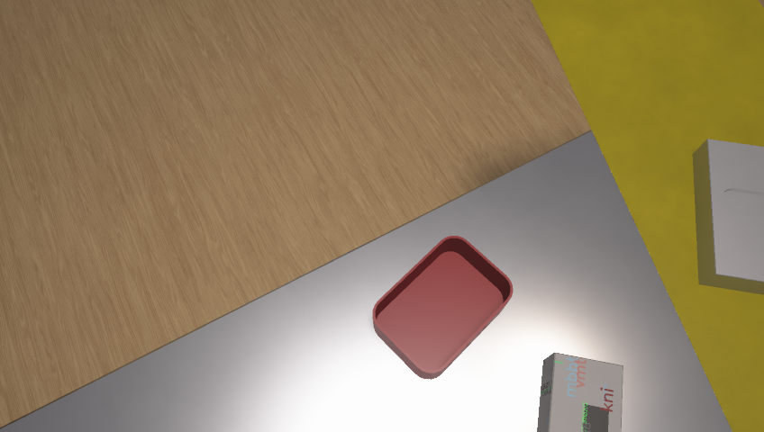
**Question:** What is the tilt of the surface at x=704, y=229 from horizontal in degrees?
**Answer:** 90

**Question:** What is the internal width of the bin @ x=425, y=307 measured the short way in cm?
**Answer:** 6.6

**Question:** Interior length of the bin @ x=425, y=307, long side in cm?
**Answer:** 9.6

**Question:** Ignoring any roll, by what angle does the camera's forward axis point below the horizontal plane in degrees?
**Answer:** 66

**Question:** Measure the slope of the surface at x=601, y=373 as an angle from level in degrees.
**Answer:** 0

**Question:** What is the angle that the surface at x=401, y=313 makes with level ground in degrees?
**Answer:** 0

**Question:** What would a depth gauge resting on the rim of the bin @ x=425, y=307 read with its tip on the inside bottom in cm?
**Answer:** 3.1

